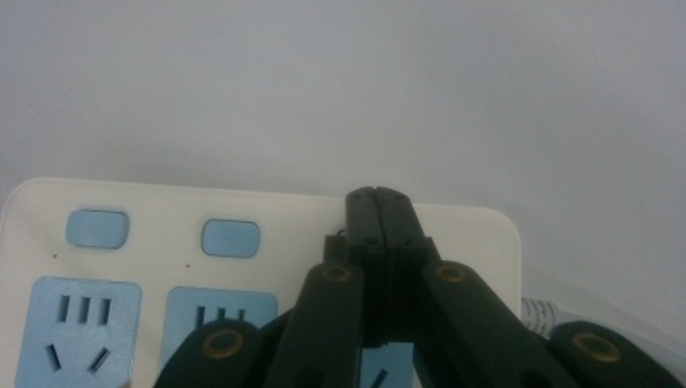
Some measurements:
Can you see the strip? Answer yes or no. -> yes
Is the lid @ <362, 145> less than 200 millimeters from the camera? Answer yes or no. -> no lid in this image
